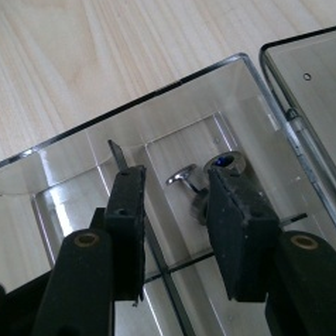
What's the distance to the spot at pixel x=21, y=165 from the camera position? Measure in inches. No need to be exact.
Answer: ~5 inches
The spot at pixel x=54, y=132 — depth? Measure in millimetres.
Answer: ~164 millimetres
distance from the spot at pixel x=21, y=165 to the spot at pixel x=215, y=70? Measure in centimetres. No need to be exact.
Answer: ~8 centimetres
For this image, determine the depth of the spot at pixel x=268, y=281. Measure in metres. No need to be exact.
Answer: ~0.07 metres
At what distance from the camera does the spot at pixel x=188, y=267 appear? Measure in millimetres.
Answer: ~142 millimetres
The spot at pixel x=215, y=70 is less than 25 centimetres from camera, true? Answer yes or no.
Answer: yes
